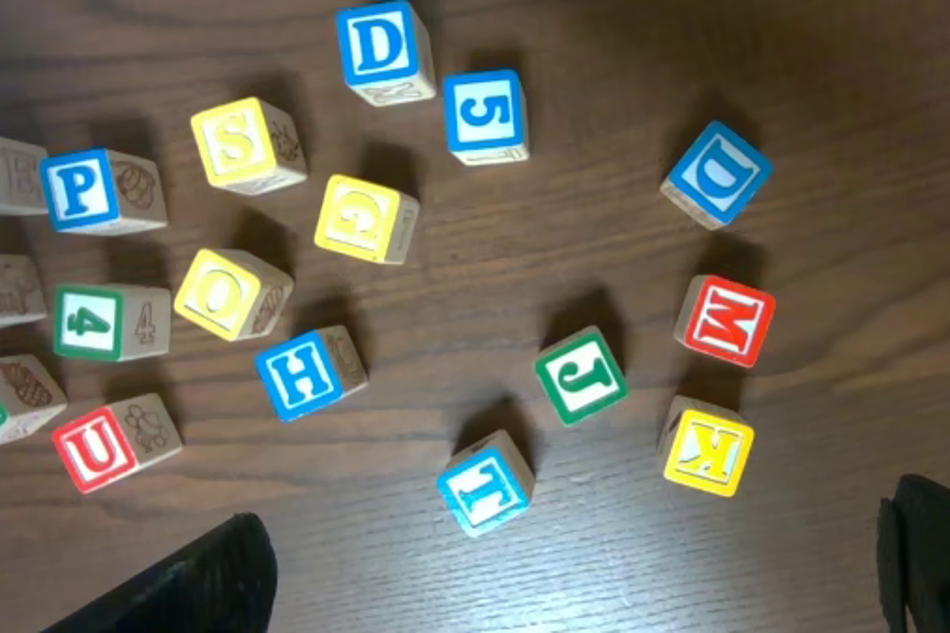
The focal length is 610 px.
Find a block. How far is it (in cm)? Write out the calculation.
Location: (722, 171)
Endpoints: (686, 153), (746, 201)
Span in the image = sqrt((746 - 686)^2 + (201 - 153)^2) = 77 px
Physical span: about 3.0 cm
Depth = focal length * physical span / span in the image = 610 * 3.0 / 77 = 23.8 cm
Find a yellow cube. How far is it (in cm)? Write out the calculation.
Location: (252, 152)
Endpoints: (203, 160), (295, 134)
Span in the image = sqrt((295 - 203)^2 + (160 - 134)^2) = 96 px
Physical span: about 3.8 cm
Depth = focal length * physical span / span in the image = 610 * 3.8 / 96 = 24.1 cm
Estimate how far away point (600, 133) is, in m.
0.268
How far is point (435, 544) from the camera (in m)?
0.286
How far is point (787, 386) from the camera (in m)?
0.272
